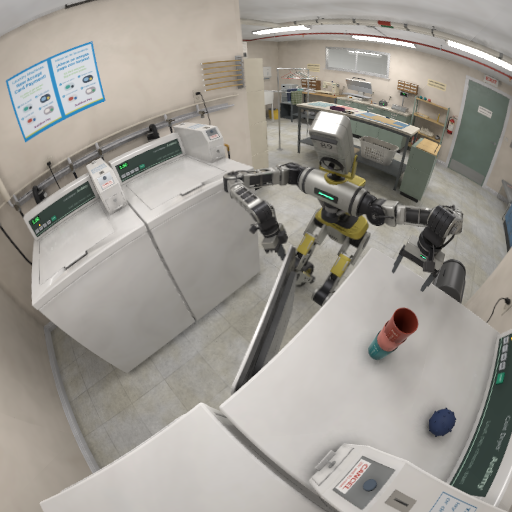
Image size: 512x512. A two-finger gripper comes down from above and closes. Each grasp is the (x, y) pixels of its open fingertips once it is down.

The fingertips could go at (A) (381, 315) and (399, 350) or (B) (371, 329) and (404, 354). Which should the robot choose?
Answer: A

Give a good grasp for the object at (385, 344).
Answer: [[380, 321], [403, 347]]

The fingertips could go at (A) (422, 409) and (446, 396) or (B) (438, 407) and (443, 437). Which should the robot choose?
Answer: B

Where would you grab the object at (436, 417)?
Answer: [[439, 405], [440, 440]]

